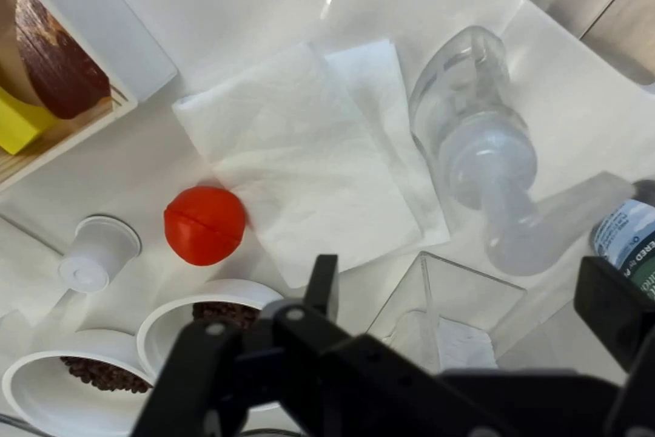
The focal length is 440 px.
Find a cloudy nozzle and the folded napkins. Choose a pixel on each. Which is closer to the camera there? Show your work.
Cloudy nozzle: at (521, 237), depth ≈ 17.3 cm
Folded napkins: at (309, 157), depth ≈ 32.0 cm
Compare the depths: 17.3 < 32.0
Closer: cloudy nozzle
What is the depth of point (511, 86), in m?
0.308
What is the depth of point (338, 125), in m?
0.298
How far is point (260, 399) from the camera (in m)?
0.117
